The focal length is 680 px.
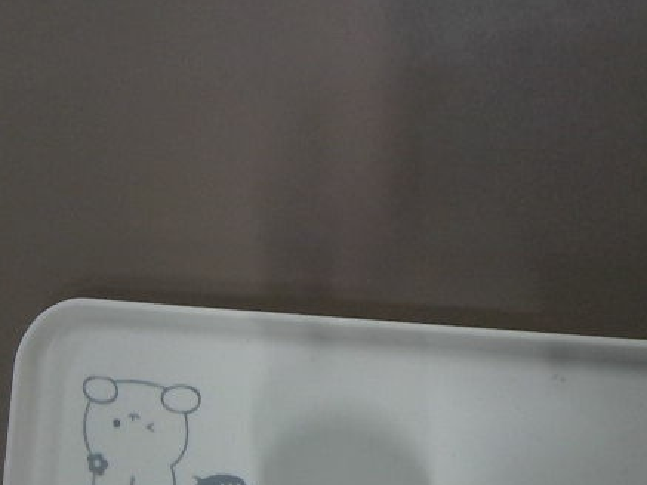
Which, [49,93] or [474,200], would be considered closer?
[474,200]

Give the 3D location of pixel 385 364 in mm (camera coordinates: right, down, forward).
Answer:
(27, 52, 293)

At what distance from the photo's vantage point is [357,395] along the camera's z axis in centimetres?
29.7

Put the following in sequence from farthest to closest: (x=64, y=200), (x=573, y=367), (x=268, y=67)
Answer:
1. (x=64, y=200)
2. (x=268, y=67)
3. (x=573, y=367)

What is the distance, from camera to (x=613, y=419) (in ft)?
0.875

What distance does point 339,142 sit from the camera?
1.030 ft

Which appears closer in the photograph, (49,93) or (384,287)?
(384,287)

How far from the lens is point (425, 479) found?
286 mm

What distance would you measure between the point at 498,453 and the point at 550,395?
0.104 feet

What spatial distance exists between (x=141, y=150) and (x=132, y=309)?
0.079 metres

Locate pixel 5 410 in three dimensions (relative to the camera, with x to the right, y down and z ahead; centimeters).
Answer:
(-15.9, 8.4, 34.9)

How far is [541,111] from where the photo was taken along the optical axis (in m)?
0.290

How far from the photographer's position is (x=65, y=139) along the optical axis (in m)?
0.354

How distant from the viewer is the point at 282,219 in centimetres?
31.8

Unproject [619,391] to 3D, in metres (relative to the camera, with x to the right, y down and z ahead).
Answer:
(0.117, 0.059, 0.267)

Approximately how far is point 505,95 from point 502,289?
85 mm

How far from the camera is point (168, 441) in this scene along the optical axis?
32.0 centimetres

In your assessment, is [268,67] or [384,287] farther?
[268,67]

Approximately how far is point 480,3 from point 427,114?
5.5cm

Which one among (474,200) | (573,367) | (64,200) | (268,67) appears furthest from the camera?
(64,200)

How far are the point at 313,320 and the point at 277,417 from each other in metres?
0.047

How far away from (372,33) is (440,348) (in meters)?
0.147

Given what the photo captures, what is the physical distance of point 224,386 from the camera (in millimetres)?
314
